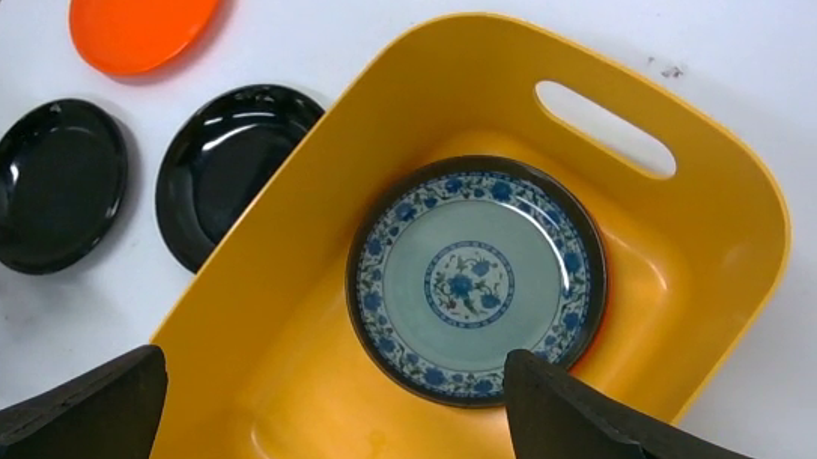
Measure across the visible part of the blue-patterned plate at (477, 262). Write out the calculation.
Physical size ≈ 15.0 cm
Edge pixels: (361, 342), (587, 215)
Size in pixels = √((587 - 361)² + (342 - 215)²) = 259 px
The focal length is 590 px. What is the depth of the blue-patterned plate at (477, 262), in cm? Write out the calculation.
Distance from the camera = focal length · physical size / size in pixels = 590 · 15.0 / 259 = 34.2 cm
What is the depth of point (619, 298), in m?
0.345
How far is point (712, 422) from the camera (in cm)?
32.3
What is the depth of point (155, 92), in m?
0.484
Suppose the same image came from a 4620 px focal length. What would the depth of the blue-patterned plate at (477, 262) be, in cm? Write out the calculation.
Distance from the camera = focal length · physical size / size in pixels = 4620 · 15.0 / 259 = 267.6 cm
